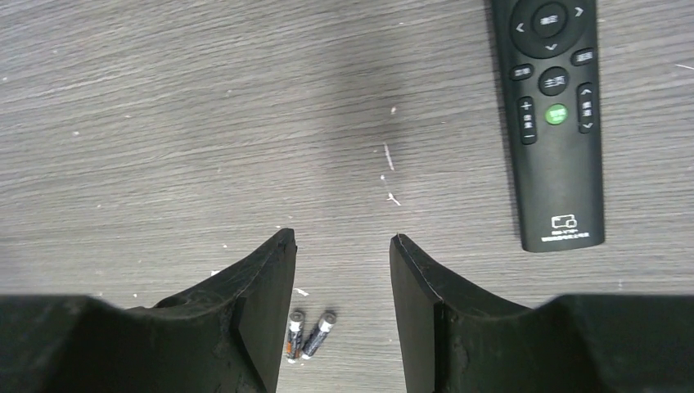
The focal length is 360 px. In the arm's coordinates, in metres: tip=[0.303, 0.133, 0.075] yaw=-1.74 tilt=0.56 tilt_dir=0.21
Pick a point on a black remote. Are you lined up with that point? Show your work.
Black remote: pixel (545, 29)
Where the gripper would land: (368, 189)
Gap right in the picture ≈ 0.077 m
Gap up in the picture ≈ 0.084 m
Picture right, in the arm's axes = (cos(yaw), sin(yaw)) = (cos(-1.74), sin(-1.74)) = (-0.168, -0.986)
Picture up, in the arm's axes = (-sin(yaw), cos(yaw)) = (0.986, -0.168)
Move = gap right × picture right + gap up × picture up = 0.077 × (-0.168, -0.986) + 0.084 × (0.986, -0.168) = (0.070, -0.090) m
Goal = tip + move = (0.303, 0.133) + (0.070, -0.090) = (0.373, 0.043) m
Length of the move = √(0.070² + (-0.090)²) = 0.114 m
Lined up (within 0.02 m)? 0.114 ≥ 0.02, so no
